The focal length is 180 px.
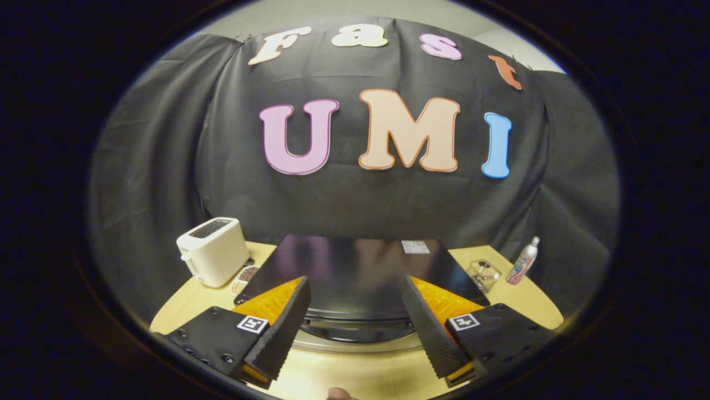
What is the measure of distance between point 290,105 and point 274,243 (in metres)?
0.625

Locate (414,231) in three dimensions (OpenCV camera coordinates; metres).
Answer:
(0.219, 0.108, 0.686)

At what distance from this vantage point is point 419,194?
62.7cm

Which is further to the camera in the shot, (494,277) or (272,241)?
(272,241)

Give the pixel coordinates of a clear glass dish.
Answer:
(483, 274)

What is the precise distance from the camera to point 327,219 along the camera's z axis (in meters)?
0.662

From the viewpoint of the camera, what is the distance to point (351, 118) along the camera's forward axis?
0.526 meters

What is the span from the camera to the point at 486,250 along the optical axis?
62.8 cm

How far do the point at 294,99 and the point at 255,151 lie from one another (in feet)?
0.850

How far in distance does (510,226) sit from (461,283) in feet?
2.518

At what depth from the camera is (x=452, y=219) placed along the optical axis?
0.669 meters

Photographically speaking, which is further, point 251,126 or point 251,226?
point 251,226

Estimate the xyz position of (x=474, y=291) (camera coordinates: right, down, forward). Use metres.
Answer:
(0.177, 0.149, 0.208)

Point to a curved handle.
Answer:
[361,333]

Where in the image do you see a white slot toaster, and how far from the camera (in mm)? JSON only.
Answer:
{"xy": [213, 258], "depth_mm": 338}

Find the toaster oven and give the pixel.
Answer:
[355,266]

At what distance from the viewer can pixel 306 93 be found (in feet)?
1.606

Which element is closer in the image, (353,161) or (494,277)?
(494,277)

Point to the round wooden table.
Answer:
[344, 378]

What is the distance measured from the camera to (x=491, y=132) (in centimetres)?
52.3

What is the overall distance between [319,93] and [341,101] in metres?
0.091

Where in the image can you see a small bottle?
(524,261)

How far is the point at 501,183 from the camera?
608 millimetres
